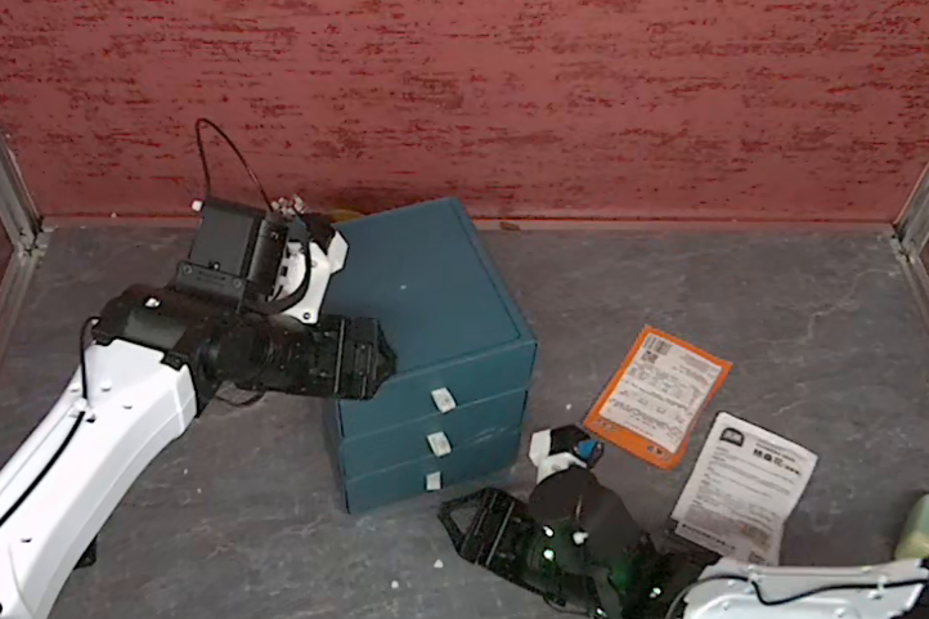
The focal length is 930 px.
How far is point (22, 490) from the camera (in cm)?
48.0
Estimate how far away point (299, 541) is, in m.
0.952
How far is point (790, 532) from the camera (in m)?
0.962
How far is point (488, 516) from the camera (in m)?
0.803
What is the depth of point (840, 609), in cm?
53.7
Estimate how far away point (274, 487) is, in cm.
99.4
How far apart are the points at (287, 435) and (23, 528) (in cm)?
56.3
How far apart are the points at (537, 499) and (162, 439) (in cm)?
29.7
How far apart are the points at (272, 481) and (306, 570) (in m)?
0.111
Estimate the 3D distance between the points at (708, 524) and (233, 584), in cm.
48.7
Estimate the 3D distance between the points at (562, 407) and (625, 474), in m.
0.105
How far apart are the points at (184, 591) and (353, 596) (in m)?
0.166
